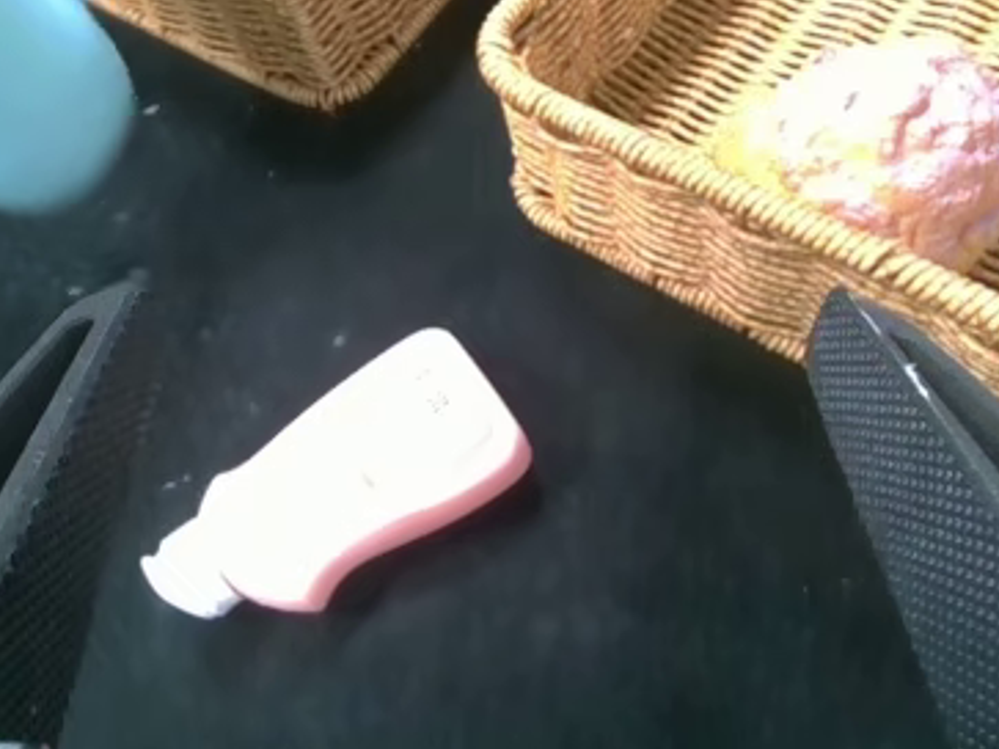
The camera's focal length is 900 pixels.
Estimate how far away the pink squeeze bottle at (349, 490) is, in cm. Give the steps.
Physical size ≈ 11.0 cm
Endpoints: (188, 612), (490, 386)
Apparent size = sqrt((490 - 188)^2 + (612 - 386)^2) = 377 px
Depth = focal length * physical size / apparent size = 900 * 11.0 / 377 = 26.3 cm
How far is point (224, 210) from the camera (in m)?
0.352
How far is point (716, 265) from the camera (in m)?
0.254
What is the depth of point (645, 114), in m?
0.313
